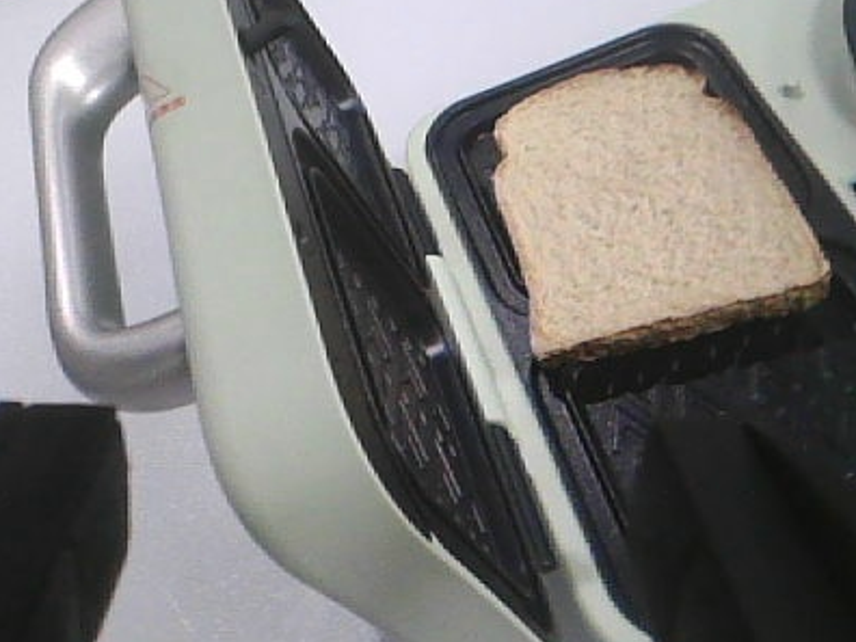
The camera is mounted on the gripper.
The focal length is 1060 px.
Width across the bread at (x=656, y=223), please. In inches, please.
3.9

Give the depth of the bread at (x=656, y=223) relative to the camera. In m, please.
0.402

